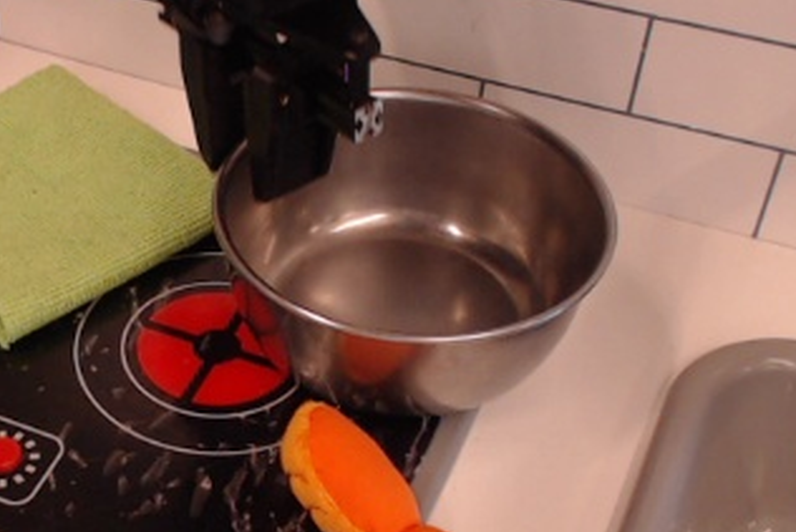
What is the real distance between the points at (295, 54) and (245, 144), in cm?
6.4
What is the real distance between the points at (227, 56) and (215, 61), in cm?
0.4
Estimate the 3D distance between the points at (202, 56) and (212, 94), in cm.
1.5
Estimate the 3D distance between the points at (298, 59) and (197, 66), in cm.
4.4
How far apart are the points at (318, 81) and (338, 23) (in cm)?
1.9
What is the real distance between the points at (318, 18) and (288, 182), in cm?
6.1
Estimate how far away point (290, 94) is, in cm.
44.7
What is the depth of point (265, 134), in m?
0.459
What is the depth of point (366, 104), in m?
0.433
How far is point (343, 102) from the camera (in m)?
0.434
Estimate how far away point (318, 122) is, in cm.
47.3
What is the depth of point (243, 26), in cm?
47.2
